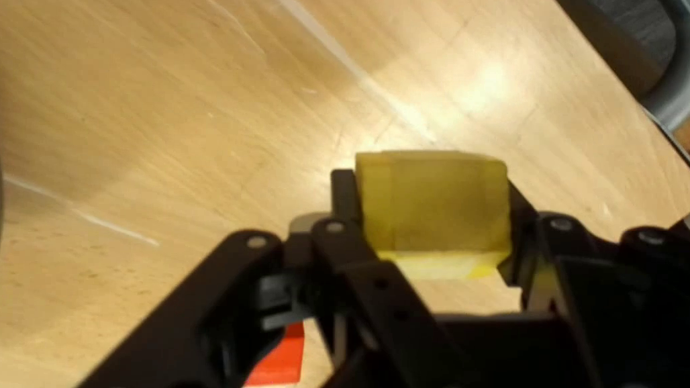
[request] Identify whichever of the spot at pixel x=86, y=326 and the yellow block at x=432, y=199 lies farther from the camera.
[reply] the spot at pixel x=86, y=326
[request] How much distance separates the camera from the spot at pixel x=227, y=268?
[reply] 10.7cm
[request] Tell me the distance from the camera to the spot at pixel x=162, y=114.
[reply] 19.0cm
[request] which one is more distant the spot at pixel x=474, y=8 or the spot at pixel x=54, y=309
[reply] the spot at pixel x=54, y=309
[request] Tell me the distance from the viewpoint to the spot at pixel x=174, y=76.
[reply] 18.2cm
